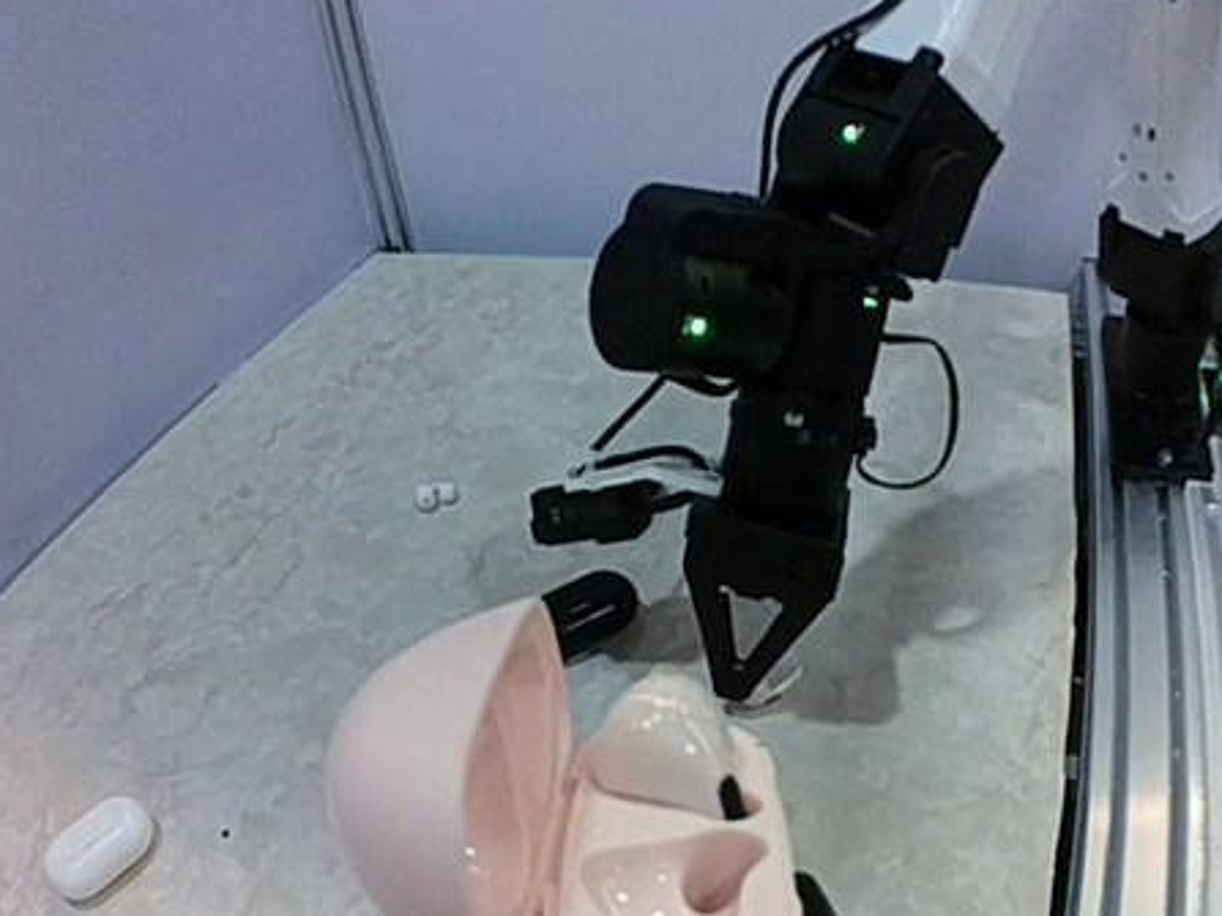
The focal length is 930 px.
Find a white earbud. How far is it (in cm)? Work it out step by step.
Location: (662, 745)
Edges: (602, 725), (733, 753)
Size in pixels = sqrt((733 - 602)^2 + (753 - 725)^2) = 134 px
Actual size ≈ 1.3 cm
Depth = focal length * actual size / size in pixels = 930 * 1.3 / 134 = 9.0 cm
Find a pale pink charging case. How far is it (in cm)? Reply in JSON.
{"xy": [487, 846], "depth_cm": 6.6}
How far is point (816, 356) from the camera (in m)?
0.365
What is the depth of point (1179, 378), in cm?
55.6
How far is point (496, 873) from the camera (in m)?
0.066
